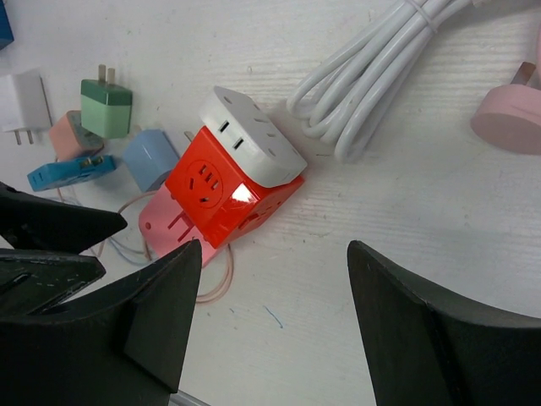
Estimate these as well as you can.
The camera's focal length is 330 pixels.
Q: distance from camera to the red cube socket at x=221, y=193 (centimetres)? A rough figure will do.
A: About 20 centimetres
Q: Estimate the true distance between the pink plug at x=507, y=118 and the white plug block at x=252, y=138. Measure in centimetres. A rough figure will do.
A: About 12 centimetres
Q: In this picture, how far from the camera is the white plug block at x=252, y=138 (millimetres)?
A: About 173 millimetres
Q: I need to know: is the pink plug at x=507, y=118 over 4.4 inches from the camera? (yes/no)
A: Yes
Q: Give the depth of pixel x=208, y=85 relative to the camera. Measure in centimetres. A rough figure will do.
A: About 26 centimetres
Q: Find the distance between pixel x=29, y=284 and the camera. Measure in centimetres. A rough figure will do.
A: About 18 centimetres
